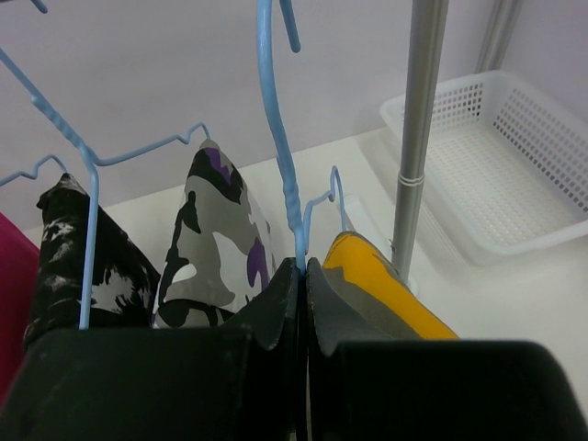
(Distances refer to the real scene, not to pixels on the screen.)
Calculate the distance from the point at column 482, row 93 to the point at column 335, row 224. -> As the crow flies, the point at column 482, row 93 to the point at column 335, row 224 is 14.8 inches.
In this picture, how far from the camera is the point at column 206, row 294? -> The camera sees the point at column 206, row 294 at a depth of 11.4 inches.
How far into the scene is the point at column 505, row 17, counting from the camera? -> The distance from the camera to the point at column 505, row 17 is 24.0 inches.
